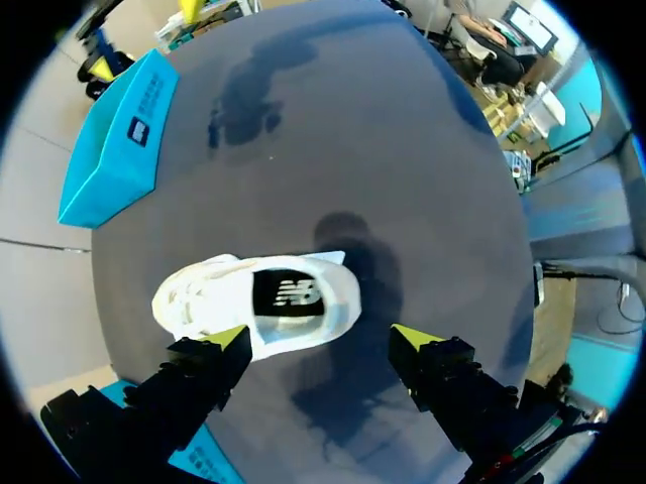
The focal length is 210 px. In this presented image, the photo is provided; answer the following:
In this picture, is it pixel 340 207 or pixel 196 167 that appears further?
pixel 196 167

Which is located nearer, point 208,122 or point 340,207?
point 340,207

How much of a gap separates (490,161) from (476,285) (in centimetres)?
20.8

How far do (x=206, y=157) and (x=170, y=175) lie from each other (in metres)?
0.086

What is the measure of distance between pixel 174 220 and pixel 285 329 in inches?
10.13

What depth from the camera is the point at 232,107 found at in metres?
0.302

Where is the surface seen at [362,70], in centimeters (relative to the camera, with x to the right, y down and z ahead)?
(7.6, -32.5, 28.7)

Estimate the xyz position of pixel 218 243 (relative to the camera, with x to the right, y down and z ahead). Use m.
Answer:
(-0.147, -0.005, 0.280)

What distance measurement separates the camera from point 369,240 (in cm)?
26.2

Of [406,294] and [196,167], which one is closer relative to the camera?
[406,294]

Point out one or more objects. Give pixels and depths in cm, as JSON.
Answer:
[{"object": "black insole", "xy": [293, 294], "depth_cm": 22.3}]

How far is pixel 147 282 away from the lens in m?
0.288

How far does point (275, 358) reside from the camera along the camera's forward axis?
260 mm

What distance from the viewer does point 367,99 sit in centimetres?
28.0

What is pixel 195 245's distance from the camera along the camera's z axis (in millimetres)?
283

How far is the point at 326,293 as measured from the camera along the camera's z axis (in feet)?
0.522

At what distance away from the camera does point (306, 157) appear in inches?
10.99

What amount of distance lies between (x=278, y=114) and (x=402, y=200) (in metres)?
0.234
